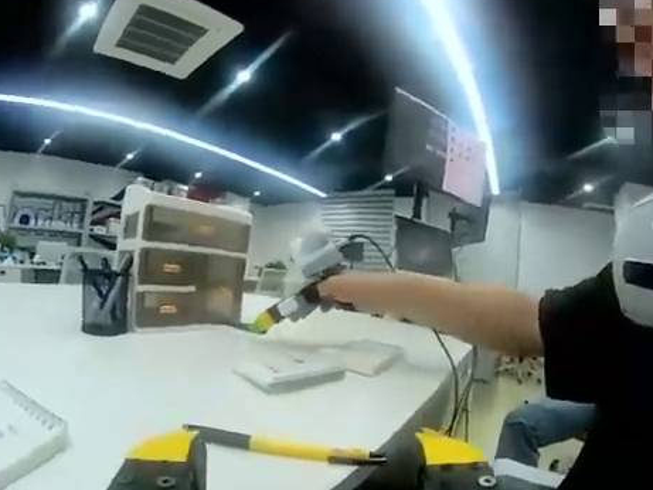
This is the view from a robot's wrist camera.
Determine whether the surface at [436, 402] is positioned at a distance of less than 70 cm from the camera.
Yes

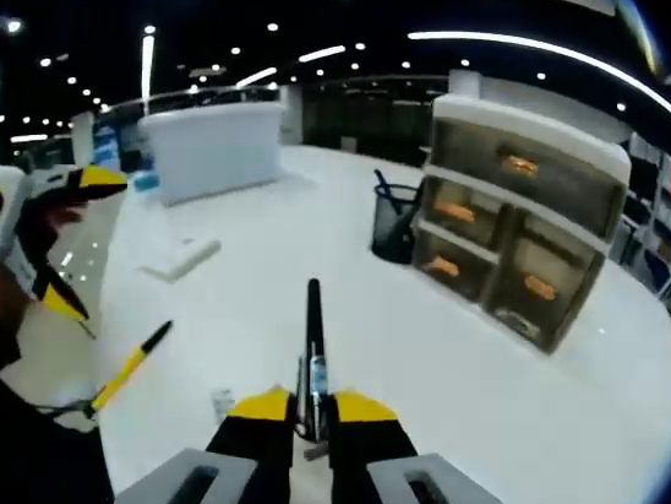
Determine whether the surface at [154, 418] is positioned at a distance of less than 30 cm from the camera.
Yes

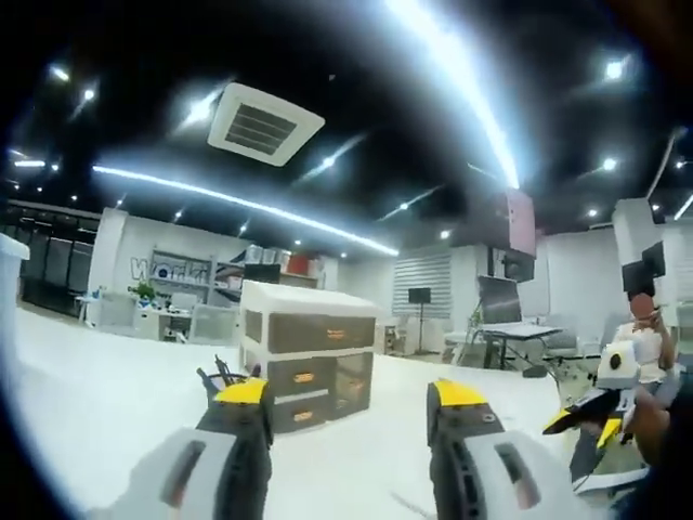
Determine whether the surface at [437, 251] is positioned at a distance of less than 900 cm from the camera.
Yes

